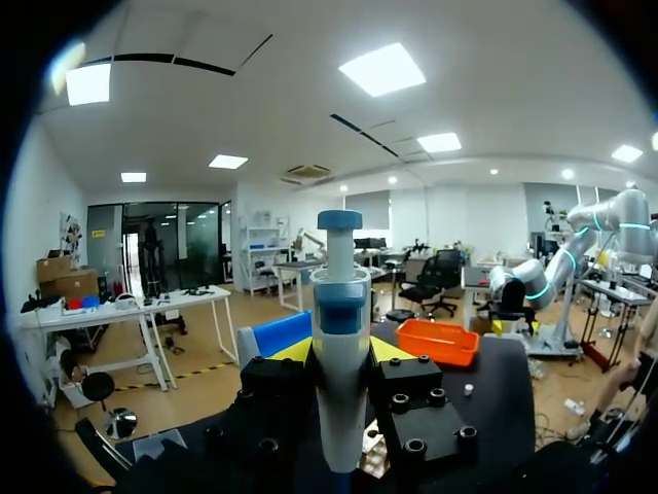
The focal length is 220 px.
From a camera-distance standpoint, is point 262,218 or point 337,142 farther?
point 262,218

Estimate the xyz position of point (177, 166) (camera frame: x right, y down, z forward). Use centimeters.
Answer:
(-301.2, -169.5, 298.5)

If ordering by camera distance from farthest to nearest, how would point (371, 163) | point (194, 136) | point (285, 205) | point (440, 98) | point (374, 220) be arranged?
point (374, 220) → point (285, 205) → point (371, 163) → point (194, 136) → point (440, 98)

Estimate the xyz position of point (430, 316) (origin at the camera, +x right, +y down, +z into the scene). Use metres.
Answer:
(1.271, 0.827, 2.780)

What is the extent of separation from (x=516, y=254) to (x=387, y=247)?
3.507 m

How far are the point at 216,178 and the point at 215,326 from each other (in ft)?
10.907

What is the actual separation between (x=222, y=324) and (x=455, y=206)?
5435 mm

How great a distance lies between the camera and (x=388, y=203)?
583.5 cm

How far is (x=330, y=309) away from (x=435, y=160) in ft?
13.931

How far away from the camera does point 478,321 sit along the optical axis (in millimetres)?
2032

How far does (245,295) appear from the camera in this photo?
14.334 feet

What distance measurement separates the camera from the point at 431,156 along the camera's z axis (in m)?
3.448

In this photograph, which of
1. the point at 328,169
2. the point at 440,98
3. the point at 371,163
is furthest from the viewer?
the point at 328,169

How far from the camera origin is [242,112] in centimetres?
191.3

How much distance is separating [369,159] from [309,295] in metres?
2.892

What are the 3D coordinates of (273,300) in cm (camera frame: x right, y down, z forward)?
(-126.9, 84.1, 409.5)

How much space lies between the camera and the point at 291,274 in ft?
16.344

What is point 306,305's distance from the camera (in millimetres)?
3780

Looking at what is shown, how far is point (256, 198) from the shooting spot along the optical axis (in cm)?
491.7

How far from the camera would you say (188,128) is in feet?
6.316

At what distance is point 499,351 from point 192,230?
629.7cm

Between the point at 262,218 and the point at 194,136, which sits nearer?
the point at 194,136

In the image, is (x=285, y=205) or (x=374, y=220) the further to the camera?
(x=374, y=220)
